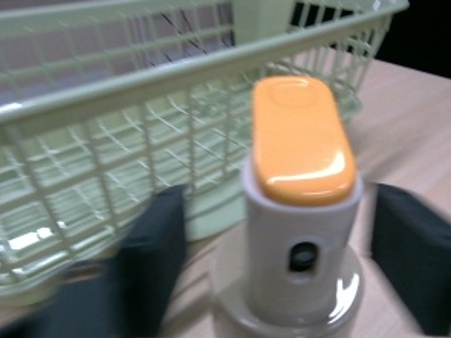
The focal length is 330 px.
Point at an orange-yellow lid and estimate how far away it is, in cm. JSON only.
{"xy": [304, 161], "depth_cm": 8.5}
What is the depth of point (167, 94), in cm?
18.0
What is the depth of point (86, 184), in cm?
29.6
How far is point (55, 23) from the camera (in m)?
0.309
